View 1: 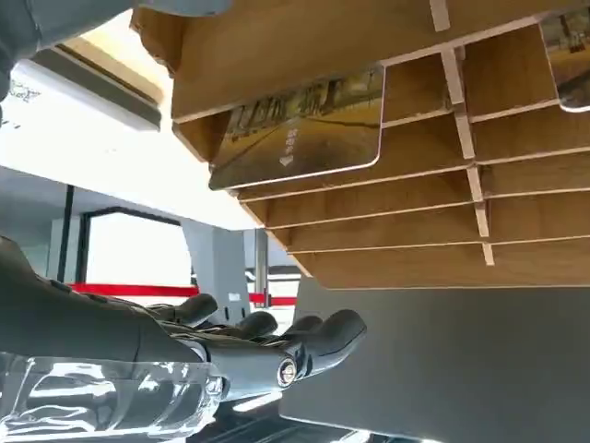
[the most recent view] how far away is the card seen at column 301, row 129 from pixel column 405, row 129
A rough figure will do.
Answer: 63 millimetres
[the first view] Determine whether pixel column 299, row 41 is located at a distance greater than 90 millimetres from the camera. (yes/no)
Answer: yes
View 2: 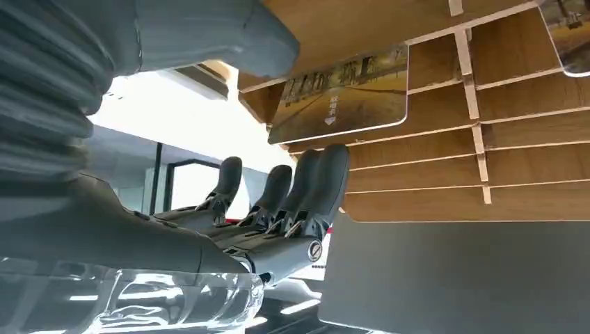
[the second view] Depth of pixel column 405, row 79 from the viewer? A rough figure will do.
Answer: 105 millimetres
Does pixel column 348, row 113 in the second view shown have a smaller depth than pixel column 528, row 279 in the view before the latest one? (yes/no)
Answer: yes
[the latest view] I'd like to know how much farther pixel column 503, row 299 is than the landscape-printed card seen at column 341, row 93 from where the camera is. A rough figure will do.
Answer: 130 millimetres
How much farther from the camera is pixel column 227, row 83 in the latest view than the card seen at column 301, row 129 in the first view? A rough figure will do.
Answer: 184 millimetres
